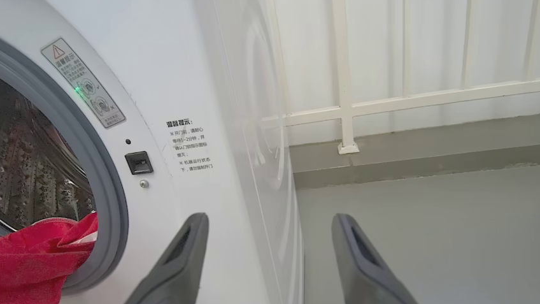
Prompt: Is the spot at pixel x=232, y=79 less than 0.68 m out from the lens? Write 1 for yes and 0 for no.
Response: 1

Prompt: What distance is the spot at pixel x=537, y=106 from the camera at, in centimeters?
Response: 105.2 cm

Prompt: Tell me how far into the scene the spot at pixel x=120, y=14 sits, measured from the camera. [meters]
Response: 0.218 m

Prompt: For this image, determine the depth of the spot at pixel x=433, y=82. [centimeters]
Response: 101.1 cm

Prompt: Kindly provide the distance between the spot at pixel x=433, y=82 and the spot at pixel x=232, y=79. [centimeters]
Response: 93.1 cm

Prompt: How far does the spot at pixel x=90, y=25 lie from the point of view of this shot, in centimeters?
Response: 22.3 cm

